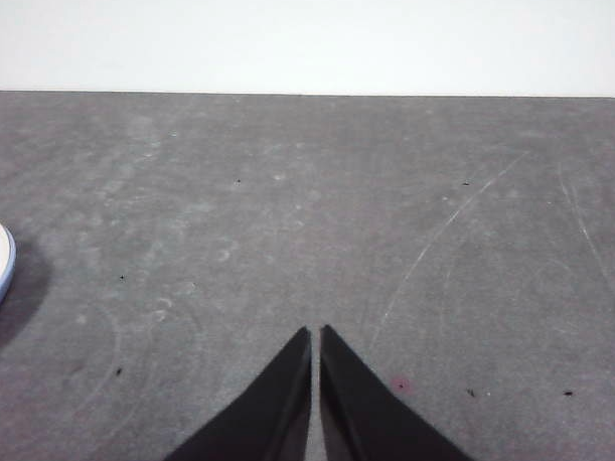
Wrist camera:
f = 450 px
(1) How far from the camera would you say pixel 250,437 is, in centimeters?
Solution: 7.3 cm
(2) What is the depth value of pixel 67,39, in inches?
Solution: 26.4 in
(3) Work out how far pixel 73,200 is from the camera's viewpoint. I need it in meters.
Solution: 0.426 m
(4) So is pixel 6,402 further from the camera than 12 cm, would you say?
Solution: Yes
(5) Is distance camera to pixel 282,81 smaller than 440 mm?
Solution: No
